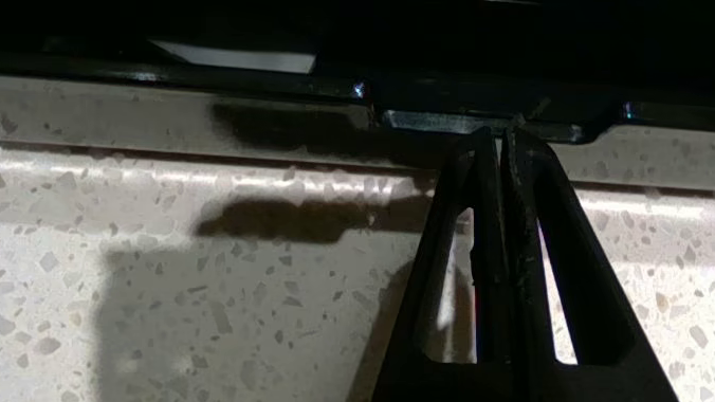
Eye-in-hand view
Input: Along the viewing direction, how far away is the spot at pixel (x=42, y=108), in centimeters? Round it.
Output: 13 cm
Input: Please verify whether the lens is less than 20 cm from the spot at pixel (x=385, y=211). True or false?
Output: True
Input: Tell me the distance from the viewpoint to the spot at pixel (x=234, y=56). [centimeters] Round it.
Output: 16 cm
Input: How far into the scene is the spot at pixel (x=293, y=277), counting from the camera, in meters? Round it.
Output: 0.17 m
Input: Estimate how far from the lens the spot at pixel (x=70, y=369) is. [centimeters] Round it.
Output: 16 cm
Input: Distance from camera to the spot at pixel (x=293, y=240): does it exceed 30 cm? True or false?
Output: False
